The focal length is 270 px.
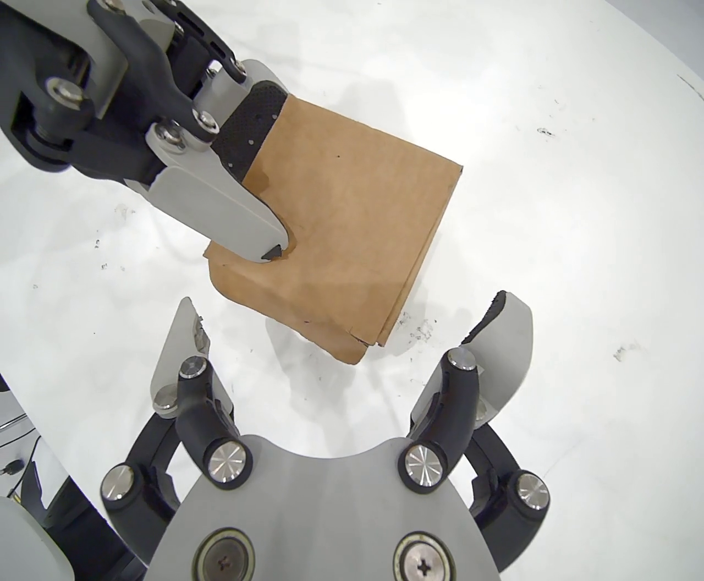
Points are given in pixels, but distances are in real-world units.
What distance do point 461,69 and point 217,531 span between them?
0.275 m

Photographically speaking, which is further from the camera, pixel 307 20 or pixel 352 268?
pixel 307 20

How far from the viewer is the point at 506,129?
0.177m

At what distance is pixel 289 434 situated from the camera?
0.591 feet

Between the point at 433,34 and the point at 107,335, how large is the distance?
1.136ft

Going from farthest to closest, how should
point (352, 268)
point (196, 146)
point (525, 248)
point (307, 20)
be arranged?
point (307, 20)
point (525, 248)
point (352, 268)
point (196, 146)

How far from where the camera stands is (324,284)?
0.343ft

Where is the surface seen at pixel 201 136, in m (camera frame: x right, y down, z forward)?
(-0.040, -0.044, 0.079)

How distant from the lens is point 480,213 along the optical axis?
175 millimetres

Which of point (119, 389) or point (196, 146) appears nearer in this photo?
point (196, 146)

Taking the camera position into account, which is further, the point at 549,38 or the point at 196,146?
the point at 549,38

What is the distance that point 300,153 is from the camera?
0.110 metres

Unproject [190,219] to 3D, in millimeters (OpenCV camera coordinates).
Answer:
(-47, -21, 87)

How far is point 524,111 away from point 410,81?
8.7cm

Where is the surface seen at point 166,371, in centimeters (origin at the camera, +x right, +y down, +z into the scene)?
(-5.5, 3.0, 8.8)

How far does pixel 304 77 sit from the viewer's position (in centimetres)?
20.0

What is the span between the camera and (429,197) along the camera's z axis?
0.332 feet

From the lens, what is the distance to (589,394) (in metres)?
0.157

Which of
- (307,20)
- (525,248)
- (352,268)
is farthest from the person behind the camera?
(307,20)

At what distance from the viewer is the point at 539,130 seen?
174mm

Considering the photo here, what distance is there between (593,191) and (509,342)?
181 mm

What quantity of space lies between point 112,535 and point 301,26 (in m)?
0.914

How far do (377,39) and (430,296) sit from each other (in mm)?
203
